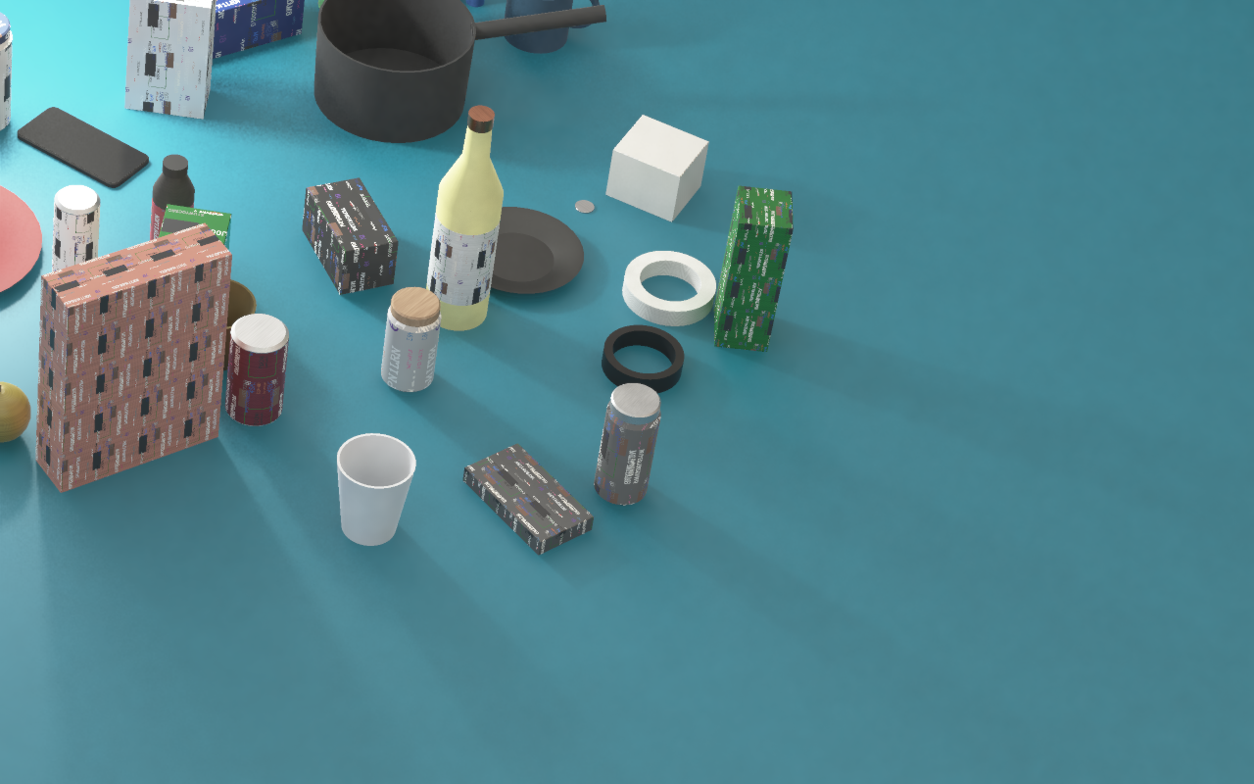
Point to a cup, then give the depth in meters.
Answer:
[373, 486], 3.973 meters

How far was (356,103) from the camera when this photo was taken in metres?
4.548

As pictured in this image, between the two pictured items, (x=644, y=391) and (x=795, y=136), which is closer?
(x=644, y=391)

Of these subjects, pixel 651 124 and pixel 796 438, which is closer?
pixel 796 438

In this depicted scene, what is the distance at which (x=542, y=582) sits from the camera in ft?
13.265

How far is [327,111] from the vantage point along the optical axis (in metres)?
4.593

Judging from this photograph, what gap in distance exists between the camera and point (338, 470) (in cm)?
399.5

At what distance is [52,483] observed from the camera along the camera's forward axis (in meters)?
4.056

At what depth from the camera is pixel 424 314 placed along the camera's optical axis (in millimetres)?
4169

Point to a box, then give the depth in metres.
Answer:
(528, 499), 4.106 metres

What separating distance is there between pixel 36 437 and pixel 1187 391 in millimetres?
1398

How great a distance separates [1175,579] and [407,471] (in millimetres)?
899

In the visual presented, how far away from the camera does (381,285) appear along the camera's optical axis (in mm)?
4373

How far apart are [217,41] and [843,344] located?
90.9 centimetres

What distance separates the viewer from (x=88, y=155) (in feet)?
14.669

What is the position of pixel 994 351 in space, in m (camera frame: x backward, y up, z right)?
(-4.438, 0.050, 0.450)

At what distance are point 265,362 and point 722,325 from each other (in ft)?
1.918

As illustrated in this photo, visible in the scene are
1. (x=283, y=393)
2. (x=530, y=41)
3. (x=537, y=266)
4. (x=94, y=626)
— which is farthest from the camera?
(x=530, y=41)

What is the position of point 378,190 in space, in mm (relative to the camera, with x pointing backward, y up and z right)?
(-4508, 250, -309)
